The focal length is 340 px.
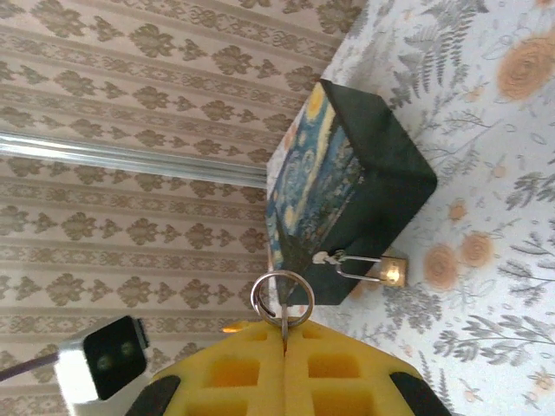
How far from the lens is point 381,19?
0.445m

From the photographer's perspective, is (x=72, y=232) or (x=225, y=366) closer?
(x=225, y=366)

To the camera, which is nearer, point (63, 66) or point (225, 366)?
point (225, 366)

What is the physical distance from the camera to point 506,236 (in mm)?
251

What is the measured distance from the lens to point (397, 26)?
40.8cm

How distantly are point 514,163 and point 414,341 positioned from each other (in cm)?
18.6

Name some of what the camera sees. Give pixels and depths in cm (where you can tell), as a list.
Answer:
- tiny brass-coloured padlock [392, 269]: 34.3 cm
- small silvery metal key [283, 317]

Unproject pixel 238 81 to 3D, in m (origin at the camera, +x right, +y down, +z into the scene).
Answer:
(-0.078, -0.242, 0.645)

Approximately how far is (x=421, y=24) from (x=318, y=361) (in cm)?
40.6

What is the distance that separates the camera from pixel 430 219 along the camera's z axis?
0.326m

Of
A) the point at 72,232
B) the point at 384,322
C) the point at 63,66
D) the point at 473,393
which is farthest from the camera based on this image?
the point at 72,232

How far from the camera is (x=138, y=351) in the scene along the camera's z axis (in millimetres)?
228

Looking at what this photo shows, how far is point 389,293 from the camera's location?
0.372 meters

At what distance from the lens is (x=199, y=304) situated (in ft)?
2.572

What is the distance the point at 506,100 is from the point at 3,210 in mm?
908

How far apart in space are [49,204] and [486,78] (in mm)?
850

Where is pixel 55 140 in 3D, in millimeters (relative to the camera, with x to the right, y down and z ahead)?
(-530, -158, 789)

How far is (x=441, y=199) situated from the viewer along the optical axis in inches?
12.40
